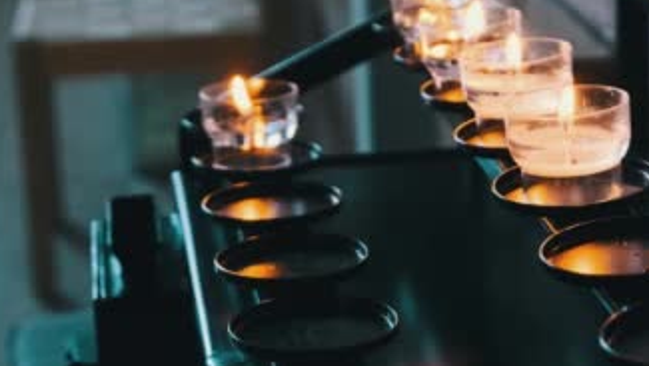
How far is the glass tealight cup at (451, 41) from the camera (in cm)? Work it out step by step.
Endpoints: (431, 78), (515, 8)
True span ~ 5.5 cm
Span in the image = sqrt((515 - 431)**2 + (78 - 8)**2) = 109 px
Focal length ~ 2540 px
Depth = focal length * true span / span in the image = 2540 * 5.5 / 109 = 128.2 cm
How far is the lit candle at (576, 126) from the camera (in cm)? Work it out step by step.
Endpoints: (505, 130), (631, 130)
True span ~ 5.3 cm
Span in the image = 631 - 505 = 126 px
Depth = focal length * true span / span in the image = 2540 * 5.3 / 126 = 106.8 cm
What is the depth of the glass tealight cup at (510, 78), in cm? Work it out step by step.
Endpoints: (459, 76), (573, 76)
True span ~ 5.3 cm
Span in the image = 573 - 459 = 114 px
Depth = focal length * true span / span in the image = 2540 * 5.3 / 114 = 118.1 cm
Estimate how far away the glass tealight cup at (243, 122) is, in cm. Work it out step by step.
Endpoints: (200, 120), (299, 120)
True span ~ 4.9 cm
Span in the image = 299 - 200 = 99 px
Depth = focal length * true span / span in the image = 2540 * 4.9 / 99 = 125.7 cm
